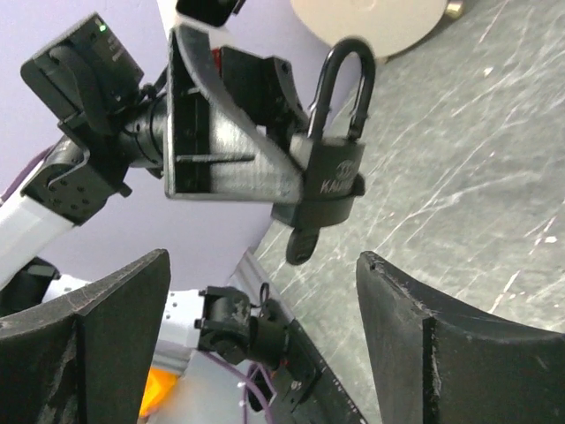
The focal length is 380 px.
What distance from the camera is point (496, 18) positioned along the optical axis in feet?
1.718

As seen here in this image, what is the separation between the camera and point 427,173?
503 mm

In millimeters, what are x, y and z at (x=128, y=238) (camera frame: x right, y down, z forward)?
(-301, 53, 744)

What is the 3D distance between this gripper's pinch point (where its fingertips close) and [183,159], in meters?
0.099

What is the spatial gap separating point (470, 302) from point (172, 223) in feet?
1.856

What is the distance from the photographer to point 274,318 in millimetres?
626

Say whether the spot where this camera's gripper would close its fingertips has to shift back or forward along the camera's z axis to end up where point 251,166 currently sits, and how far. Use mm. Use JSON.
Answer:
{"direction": "forward", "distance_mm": 58}

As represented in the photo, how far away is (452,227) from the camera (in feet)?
1.424

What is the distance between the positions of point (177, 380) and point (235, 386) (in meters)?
0.263

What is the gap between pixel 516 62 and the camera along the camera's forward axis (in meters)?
0.462

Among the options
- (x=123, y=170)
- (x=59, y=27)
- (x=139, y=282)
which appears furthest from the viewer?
(x=59, y=27)

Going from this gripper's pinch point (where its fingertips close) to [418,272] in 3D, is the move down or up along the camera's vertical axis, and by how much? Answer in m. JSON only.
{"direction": "down", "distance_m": 0.052}

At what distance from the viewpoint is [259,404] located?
566mm

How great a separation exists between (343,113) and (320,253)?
1.009ft

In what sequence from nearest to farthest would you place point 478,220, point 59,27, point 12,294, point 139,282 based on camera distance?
point 139,282
point 478,220
point 12,294
point 59,27

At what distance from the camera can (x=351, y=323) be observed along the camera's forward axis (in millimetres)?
495

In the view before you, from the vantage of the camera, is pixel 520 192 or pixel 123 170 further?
pixel 520 192

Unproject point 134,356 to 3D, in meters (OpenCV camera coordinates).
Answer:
(-0.042, 0.041, 0.109)

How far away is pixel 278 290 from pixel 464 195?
0.357 metres

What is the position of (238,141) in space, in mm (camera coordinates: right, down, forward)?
(-24, -39, 211)

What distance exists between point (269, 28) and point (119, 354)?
73.0 centimetres

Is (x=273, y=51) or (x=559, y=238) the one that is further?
(x=273, y=51)

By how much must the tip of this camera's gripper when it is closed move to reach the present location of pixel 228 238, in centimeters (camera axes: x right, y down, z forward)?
(-10.9, 3.8, 67.3)

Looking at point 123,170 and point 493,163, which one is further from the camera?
point 493,163

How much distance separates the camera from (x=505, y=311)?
34.5 centimetres

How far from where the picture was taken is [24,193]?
0.327 metres

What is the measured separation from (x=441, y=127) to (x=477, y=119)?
0.169 ft
